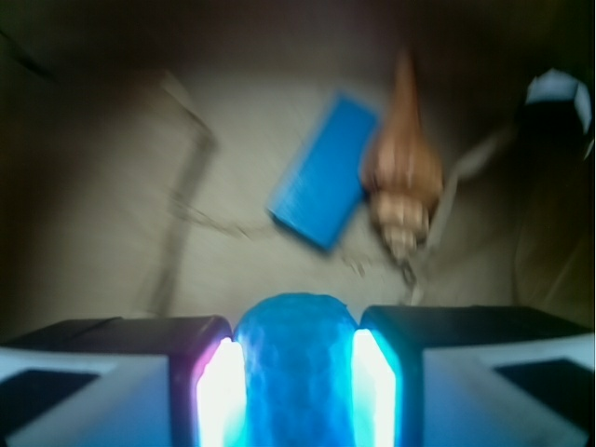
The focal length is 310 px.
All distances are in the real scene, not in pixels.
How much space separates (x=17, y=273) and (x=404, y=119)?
183 millimetres

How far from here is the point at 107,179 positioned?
139mm

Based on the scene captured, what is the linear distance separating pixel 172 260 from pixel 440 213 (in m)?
0.112

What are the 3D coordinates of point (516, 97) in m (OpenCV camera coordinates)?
(0.103, -0.058, 0.127)

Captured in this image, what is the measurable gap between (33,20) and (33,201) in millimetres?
81

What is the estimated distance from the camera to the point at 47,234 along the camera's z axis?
135 millimetres

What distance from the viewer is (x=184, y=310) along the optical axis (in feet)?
0.432

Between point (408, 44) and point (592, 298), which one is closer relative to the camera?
point (592, 298)

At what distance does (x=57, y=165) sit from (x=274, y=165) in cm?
10.4

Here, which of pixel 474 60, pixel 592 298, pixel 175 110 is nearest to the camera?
pixel 592 298

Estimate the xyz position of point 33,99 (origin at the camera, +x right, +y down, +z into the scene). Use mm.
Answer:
(-127, -66, 145)

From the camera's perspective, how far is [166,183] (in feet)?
0.455

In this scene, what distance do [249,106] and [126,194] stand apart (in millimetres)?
70

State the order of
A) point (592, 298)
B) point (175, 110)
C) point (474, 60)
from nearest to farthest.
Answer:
point (592, 298) → point (474, 60) → point (175, 110)

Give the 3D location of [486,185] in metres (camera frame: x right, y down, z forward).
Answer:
(0.091, -0.019, 0.133)

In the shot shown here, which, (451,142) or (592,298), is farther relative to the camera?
(451,142)

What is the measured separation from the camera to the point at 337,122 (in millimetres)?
129

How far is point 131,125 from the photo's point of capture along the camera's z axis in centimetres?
14.2

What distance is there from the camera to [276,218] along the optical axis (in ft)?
0.417

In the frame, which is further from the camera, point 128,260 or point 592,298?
point 128,260

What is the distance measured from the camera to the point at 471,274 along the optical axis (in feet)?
0.432

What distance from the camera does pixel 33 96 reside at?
145 mm

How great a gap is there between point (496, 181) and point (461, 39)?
0.204ft
